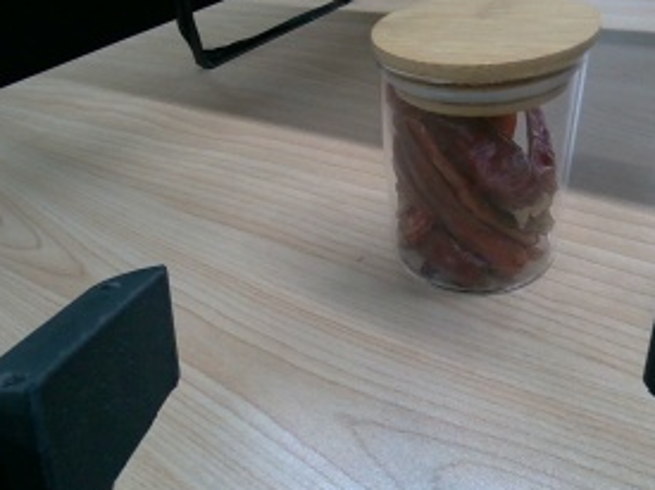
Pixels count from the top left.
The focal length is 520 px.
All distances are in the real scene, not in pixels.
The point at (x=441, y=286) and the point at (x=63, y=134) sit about 11.5 inches from each other.
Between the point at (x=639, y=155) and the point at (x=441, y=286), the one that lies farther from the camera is the point at (x=639, y=155).
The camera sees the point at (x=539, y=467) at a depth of 5.1 inches.
